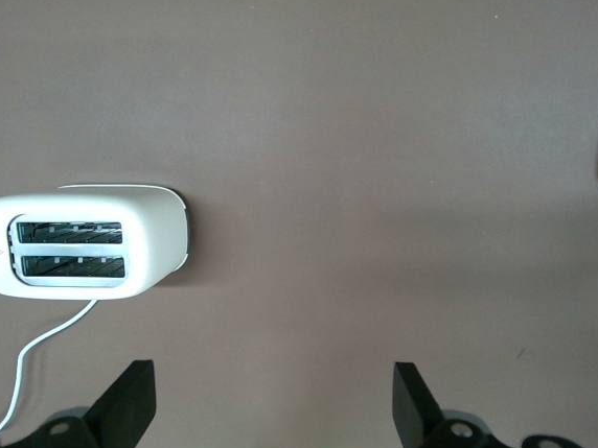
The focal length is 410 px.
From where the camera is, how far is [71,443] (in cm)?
9.8

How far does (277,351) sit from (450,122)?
0.446 m

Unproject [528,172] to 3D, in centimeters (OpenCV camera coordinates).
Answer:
(34.3, -7.6, 60.3)

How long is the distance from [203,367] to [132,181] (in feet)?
1.062

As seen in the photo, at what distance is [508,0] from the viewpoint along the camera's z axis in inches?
22.38

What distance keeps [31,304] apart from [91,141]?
0.958 feet

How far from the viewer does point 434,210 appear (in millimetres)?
617

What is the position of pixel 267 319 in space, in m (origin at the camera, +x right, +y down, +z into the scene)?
(-0.052, 0.154, 0.653)

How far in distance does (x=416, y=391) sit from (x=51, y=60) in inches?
27.20

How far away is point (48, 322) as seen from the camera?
0.667 m

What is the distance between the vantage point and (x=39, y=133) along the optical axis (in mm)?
619

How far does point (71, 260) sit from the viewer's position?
556 millimetres

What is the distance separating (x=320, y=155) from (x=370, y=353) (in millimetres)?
329

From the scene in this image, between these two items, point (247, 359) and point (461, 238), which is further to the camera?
point (247, 359)

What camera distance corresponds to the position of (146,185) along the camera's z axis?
2.051 ft

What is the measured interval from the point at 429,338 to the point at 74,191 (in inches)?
22.43

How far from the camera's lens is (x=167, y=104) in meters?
0.606

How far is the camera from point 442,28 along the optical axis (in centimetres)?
57.7

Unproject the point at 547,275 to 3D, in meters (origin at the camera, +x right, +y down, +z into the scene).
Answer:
(0.388, 0.080, 0.626)

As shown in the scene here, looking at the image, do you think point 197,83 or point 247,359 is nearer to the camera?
point 197,83
